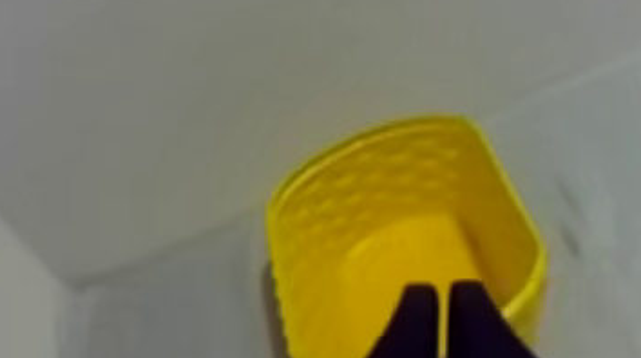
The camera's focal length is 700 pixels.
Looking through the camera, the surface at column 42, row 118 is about 641 mm away.
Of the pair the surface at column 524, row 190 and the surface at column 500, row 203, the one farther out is the surface at column 524, row 190.
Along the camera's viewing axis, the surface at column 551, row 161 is 650 mm out.
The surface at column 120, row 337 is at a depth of 709 mm.
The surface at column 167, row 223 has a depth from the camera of 748 mm.
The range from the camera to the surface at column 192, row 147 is 697 mm.
